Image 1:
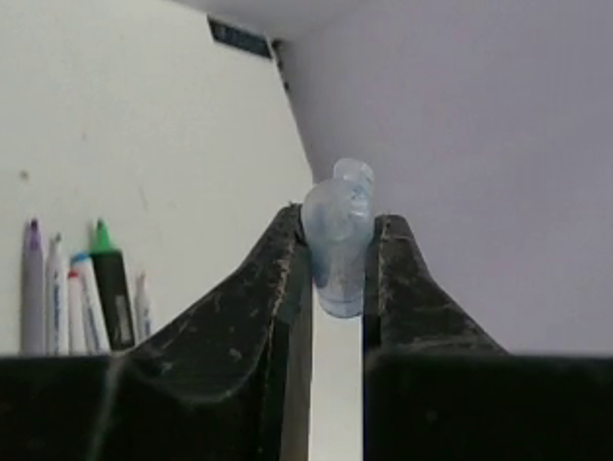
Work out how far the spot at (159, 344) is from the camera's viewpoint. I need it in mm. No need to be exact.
around 87 millimetres

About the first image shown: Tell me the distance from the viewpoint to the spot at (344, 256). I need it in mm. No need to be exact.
around 124 millimetres

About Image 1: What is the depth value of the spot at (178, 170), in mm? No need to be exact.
around 708 millimetres

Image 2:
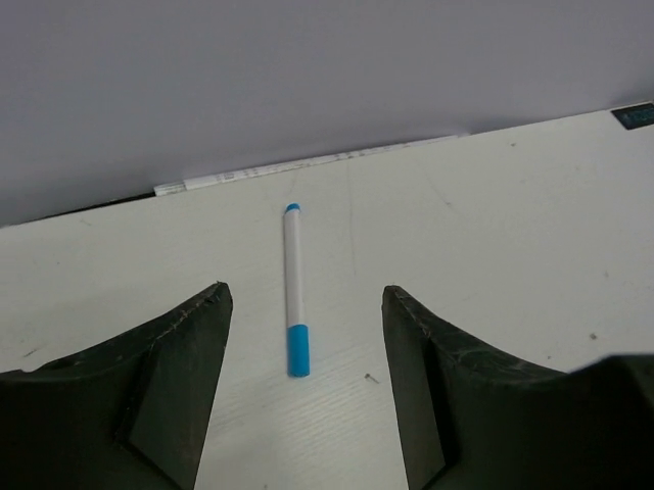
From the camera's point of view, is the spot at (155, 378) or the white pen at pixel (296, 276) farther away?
the white pen at pixel (296, 276)

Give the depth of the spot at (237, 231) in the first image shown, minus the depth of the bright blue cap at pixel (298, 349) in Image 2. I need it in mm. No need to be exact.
495 millimetres

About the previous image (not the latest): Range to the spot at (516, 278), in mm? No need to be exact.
around 824 millimetres

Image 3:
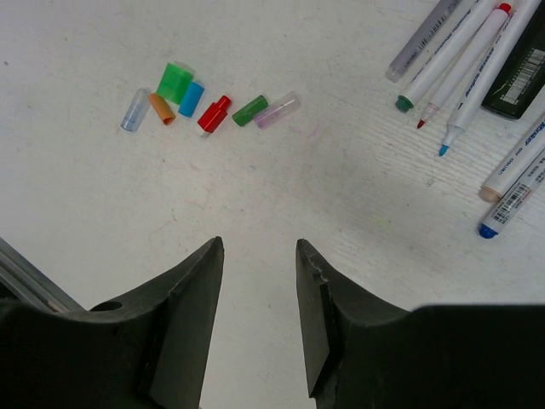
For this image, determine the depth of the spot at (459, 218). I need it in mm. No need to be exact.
around 232 millimetres

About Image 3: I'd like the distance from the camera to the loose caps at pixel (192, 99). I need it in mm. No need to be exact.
around 299 millimetres

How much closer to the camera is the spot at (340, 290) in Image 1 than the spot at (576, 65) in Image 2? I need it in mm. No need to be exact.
275 millimetres

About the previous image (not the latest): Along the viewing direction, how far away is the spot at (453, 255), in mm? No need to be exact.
around 329 millimetres

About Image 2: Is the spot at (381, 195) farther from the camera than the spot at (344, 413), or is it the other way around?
the spot at (381, 195)

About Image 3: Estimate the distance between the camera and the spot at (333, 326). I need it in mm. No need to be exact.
around 67 millimetres

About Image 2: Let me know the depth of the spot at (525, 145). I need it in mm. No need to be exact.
around 430 millimetres

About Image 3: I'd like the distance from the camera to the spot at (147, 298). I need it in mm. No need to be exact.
around 82 millimetres

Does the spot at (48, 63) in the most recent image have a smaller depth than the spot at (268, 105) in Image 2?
nope

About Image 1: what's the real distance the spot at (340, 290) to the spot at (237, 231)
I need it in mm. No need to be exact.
around 625 millimetres

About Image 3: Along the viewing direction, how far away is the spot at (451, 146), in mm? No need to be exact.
around 231 millimetres

